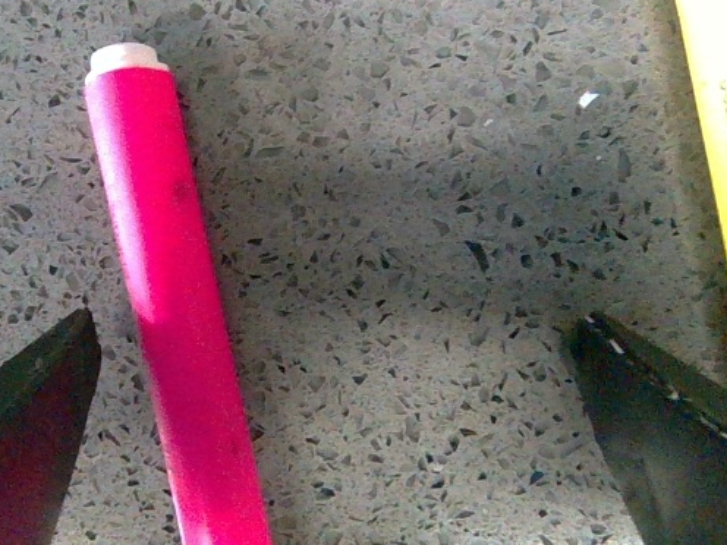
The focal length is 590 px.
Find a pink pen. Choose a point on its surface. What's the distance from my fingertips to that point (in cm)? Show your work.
Where the fingertips would meet: pixel (325, 331), depth: about 10.0 cm
Pink pen: pixel (134, 109), depth: about 9.7 cm
Forward = object depth - fingertip depth = 9.7 - 10.0 = -0.3 cm
Right of the fingertips: about -3.2 cm
Down from the fingertips: about -3.8 cm
Total distance = sqrt(forward^2 + right^2 + down^2) = sqrt((-0.3)^2 + (-3.2)^2 + (-3.8)^2) = 5.0 cm
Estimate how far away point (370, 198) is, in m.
0.10
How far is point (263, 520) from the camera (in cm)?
10.0
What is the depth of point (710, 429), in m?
0.07
